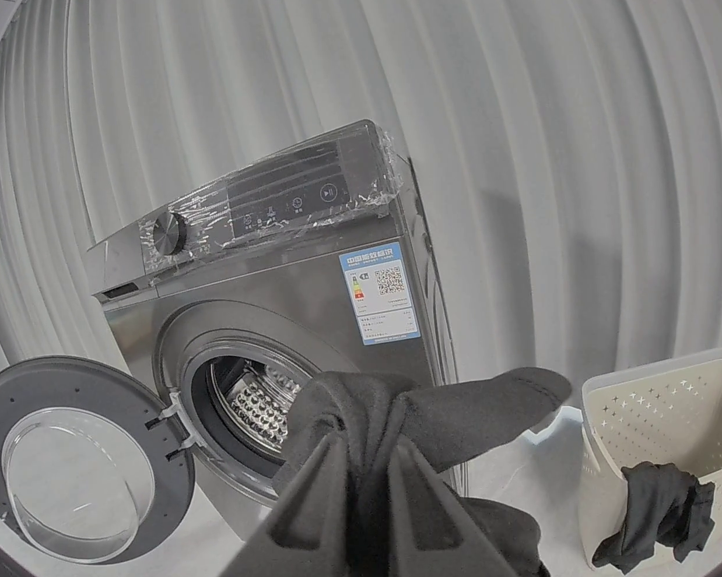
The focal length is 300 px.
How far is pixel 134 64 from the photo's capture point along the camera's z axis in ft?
2.347

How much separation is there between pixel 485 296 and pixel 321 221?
0.610 metres

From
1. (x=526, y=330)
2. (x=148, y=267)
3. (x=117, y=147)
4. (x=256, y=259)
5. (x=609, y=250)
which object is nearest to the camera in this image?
(x=256, y=259)

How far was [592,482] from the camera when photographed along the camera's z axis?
400mm

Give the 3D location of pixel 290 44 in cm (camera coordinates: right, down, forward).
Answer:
(-19.9, -68.2, 68.3)

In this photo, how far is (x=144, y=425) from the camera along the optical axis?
1.498 ft

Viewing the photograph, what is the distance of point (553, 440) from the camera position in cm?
76.2

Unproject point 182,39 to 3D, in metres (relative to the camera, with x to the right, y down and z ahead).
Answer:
(-0.566, -0.777, 0.684)

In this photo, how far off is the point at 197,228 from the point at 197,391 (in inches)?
12.60

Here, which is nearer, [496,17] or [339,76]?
[496,17]

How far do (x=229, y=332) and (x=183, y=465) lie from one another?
0.335m

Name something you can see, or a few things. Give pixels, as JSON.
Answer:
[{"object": "cloth", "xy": [454, 415]}, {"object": "cream laundry basket", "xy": [685, 423]}]

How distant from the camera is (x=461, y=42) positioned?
0.545 metres

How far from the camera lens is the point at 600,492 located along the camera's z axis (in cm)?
35.3

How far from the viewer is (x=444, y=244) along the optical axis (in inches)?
27.60

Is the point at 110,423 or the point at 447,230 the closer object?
the point at 110,423

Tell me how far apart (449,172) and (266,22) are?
715 mm

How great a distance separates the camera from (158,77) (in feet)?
2.475
